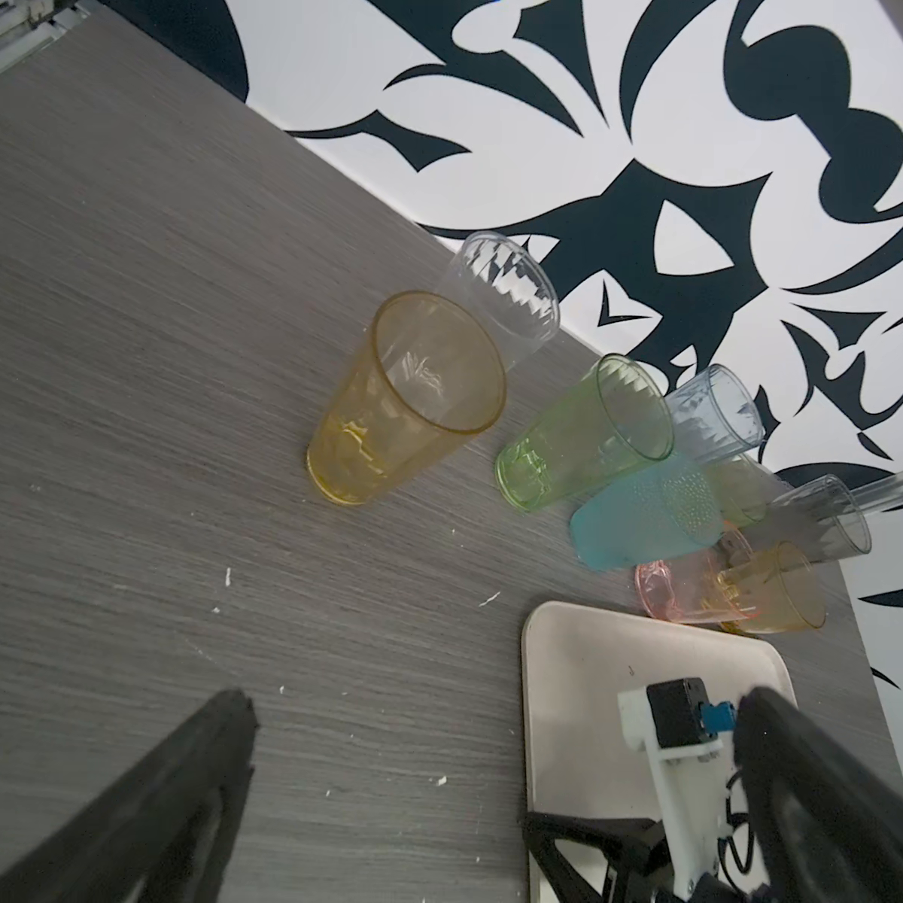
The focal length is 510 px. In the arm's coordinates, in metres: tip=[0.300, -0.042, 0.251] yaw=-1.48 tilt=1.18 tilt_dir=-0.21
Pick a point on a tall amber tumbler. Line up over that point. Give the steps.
Tall amber tumbler: pixel (364, 446)
Spot straight below the gripper: (212, 778)
Offset right in the image ≈ 0.019 m
Offset up in the image ≈ 0.145 m
Image right, in the arm's axes = (cos(yaw), sin(yaw)) = (cos(-1.48), sin(-1.48)) = (0.091, -0.996)
Image up, in the arm's axes = (-sin(yaw), cos(yaw)) = (0.996, 0.091)
Move = offset right · image right + offset up · image up = 0.019 · (0.091, -0.996) + 0.145 · (0.996, 0.091) = (0.146, -0.006) m
Target = tip + move = (0.300, -0.042) + (0.146, -0.006) = (0.446, -0.048) m
Length of the move = √(0.146² + (-0.006)²) = 0.146 m
Lined up before the move (within 0.02 m)? 0.146 ≥ 0.02, so no
